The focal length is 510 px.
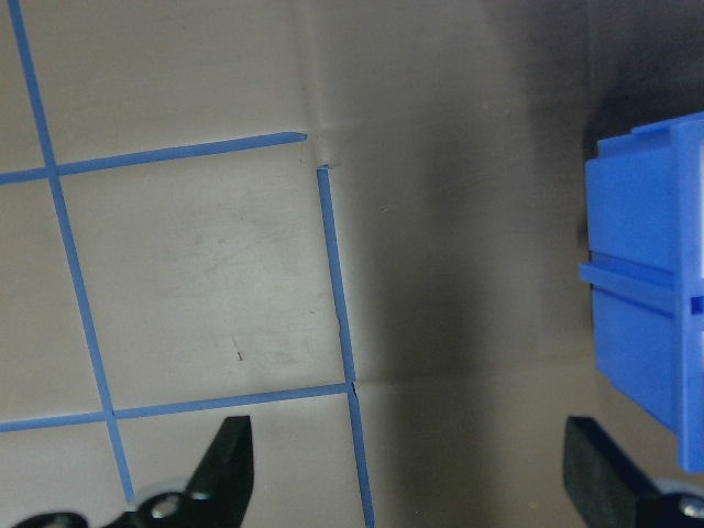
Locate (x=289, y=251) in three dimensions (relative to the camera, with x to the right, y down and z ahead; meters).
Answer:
(-0.061, -0.012, 0.463)

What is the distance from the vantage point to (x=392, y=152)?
44.5 cm

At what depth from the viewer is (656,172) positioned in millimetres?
314

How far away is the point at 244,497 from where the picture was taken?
0.135 meters

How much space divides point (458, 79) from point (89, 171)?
333mm

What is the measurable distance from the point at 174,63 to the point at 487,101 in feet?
0.885

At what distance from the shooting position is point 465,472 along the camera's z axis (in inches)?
19.72

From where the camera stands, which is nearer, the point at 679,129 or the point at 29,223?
the point at 679,129

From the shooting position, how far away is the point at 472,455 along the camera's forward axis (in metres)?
0.498

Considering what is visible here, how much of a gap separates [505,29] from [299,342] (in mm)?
328

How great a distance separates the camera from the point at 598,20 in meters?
0.420

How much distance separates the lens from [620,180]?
36.1 centimetres

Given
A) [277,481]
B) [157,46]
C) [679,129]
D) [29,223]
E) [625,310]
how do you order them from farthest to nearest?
1. [277,481]
2. [29,223]
3. [157,46]
4. [625,310]
5. [679,129]

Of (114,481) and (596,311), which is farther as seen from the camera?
(114,481)

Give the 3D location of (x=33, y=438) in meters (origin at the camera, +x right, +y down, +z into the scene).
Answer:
(-0.322, 0.174, 0.506)

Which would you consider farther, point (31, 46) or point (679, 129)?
point (31, 46)

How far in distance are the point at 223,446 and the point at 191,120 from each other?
378mm

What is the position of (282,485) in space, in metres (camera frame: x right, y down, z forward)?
(-0.074, 0.221, 0.509)

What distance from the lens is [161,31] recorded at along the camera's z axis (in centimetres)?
43.0

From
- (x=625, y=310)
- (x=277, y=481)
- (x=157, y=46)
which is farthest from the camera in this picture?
(x=277, y=481)

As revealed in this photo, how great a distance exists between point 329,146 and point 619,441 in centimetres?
39.3

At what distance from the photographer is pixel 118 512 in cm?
51.9

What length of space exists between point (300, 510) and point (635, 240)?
399mm
